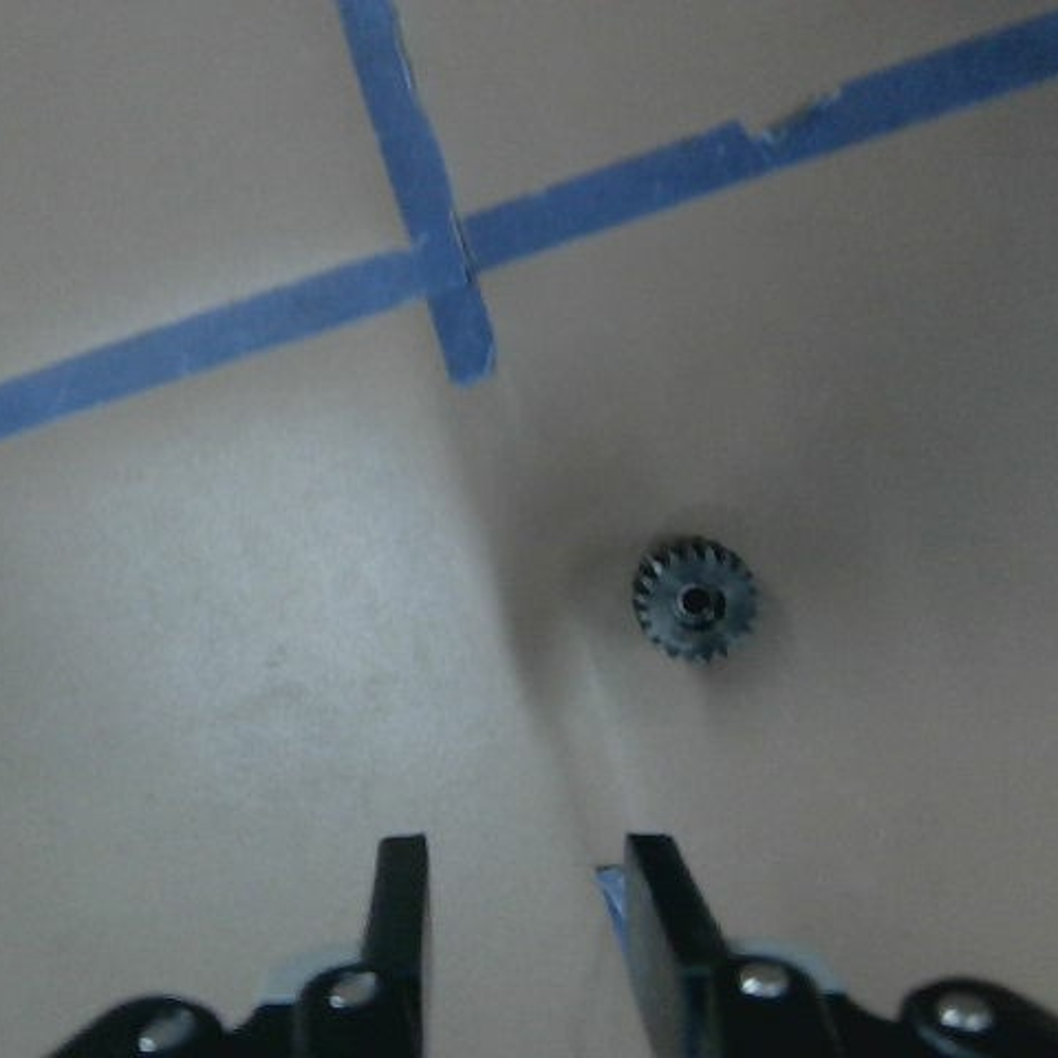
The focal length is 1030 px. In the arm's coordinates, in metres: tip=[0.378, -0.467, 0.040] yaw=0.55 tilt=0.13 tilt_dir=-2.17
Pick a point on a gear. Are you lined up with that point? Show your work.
Gear: at (693, 589)
Where the gripper would land: (536, 778)
Gap right in the picture ~ 0.030 m
Gap up in the picture ~ 0.041 m
Picture right, in the arm's axes = (cos(yaw), sin(yaw)) = (cos(0.55), sin(0.55)) = (0.853, 0.523)
Picture up, in the arm's axes = (-sin(yaw), cos(yaw)) = (-0.523, 0.853)
Move = gap right * picture right + gap up * picture up = 0.030 * (0.853, 0.523) + 0.041 * (-0.523, 0.853) = (0.004, 0.051) m
New position = tip + move = (0.378, -0.467) + (0.004, 0.051) = (0.382, -0.416) m
Length of the move = sqrt(0.004**2 + 0.051**2) = 0.051 m
Lined up (within 0.02 m)? 0.051 >= 0.02, so no
